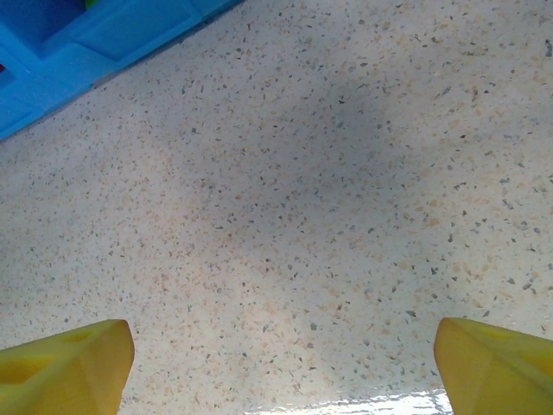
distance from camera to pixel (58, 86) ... 22.8 centimeters
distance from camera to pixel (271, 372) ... 18.7 centimeters
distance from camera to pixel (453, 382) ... 8.5 centimeters
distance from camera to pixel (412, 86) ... 16.9 centimeters
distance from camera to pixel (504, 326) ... 14.4 centimeters
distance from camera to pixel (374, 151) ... 17.4 centimeters
